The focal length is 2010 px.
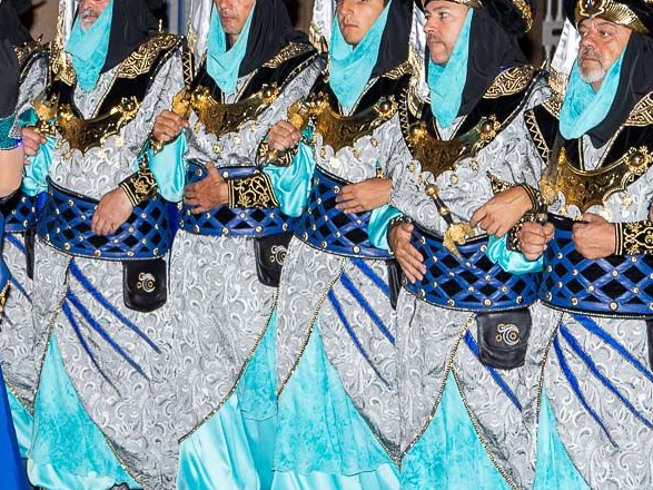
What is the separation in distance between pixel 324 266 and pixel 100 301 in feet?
3.10

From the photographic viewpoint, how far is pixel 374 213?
680cm

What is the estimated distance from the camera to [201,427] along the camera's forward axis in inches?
285

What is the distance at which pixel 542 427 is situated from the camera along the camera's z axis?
6.22m

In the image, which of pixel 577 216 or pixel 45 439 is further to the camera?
pixel 45 439

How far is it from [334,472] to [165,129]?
4.40 feet

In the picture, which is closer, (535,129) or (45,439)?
(535,129)

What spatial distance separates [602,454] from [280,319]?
140 cm

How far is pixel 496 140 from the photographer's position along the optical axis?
6.37 m

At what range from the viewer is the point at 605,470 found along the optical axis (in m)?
6.08

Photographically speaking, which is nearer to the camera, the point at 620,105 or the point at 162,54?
the point at 620,105

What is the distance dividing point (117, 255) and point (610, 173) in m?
2.06

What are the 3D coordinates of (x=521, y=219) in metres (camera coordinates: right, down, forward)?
(0.60, -0.08, 6.21)

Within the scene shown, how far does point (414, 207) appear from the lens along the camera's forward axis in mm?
6514

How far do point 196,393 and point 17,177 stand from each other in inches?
50.5

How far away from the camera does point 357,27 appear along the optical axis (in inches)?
272

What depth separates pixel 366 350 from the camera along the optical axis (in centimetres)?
686

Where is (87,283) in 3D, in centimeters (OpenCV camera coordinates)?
(-88, 14, 737)

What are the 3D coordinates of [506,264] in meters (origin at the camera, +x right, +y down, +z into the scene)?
(0.57, 0.06, 6.34)

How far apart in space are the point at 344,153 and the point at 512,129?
720 millimetres

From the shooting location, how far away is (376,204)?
6.72 metres
